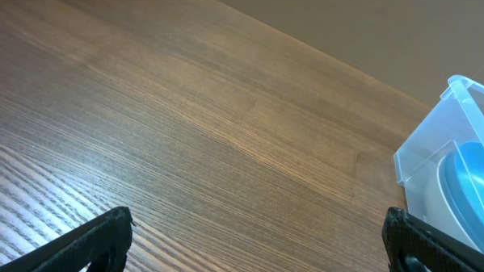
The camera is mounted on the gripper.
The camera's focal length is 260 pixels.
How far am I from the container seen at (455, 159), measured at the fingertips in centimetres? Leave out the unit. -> 27.3
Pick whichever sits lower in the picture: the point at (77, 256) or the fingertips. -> the point at (77, 256)
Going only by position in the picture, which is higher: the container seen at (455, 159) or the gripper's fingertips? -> the container seen at (455, 159)
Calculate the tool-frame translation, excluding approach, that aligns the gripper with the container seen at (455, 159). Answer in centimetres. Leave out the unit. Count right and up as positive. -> (20.6, -7.8)
